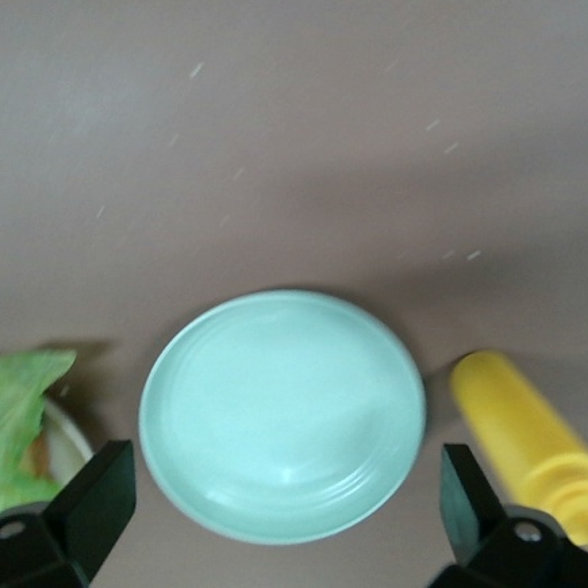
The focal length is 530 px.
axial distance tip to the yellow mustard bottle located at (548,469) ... 0.091 meters
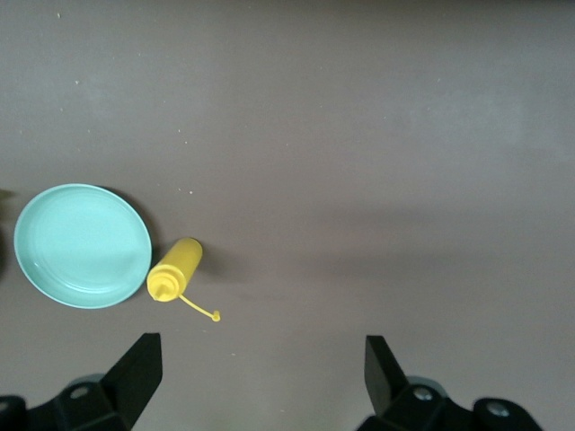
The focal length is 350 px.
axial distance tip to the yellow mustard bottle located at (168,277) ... 0.255 meters
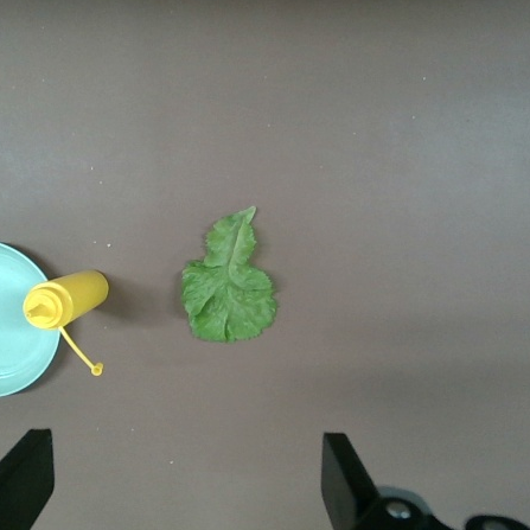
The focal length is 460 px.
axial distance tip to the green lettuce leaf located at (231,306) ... 0.403 meters
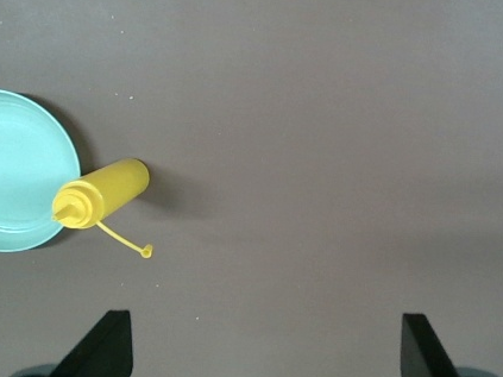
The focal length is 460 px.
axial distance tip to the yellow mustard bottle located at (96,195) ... 0.271 meters
